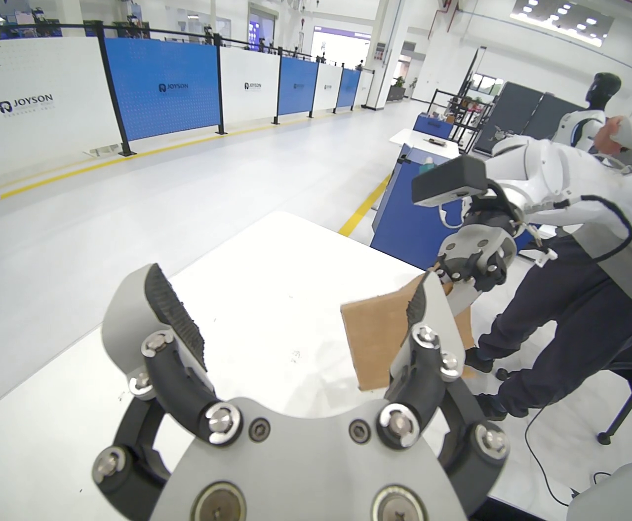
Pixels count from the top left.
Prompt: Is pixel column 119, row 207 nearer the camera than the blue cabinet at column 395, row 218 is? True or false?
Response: False.

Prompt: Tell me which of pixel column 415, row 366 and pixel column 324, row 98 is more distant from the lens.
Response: Pixel column 324, row 98.

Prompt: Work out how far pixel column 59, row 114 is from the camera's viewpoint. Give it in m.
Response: Approximately 1.74 m.

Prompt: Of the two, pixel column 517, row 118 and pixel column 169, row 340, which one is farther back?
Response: Pixel column 517, row 118.

